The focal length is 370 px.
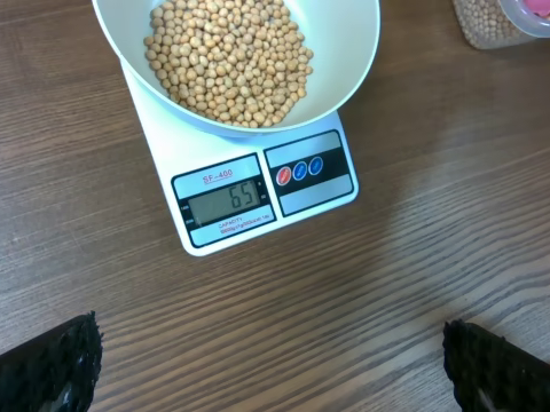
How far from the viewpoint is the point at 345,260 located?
1.055 ft

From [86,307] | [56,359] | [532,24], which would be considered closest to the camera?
[56,359]

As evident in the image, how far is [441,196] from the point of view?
354 millimetres

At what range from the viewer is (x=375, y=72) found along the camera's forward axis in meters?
0.349

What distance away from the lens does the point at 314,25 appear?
0.934 ft

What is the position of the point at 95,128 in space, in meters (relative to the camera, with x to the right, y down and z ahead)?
(-0.134, -0.058, 0.280)

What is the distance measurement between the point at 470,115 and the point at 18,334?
1.417 ft

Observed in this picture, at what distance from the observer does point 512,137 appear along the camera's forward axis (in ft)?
1.263

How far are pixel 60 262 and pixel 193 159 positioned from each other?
0.389 feet

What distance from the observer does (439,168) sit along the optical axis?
0.357 meters

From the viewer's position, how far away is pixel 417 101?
0.358m

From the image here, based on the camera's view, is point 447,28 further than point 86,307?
Yes

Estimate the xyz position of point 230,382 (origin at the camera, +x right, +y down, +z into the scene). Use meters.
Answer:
(-0.034, 0.137, 0.287)

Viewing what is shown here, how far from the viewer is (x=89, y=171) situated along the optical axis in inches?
10.86

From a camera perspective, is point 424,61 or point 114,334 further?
point 424,61

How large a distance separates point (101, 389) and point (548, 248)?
436 millimetres

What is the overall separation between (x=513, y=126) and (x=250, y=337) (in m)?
0.345
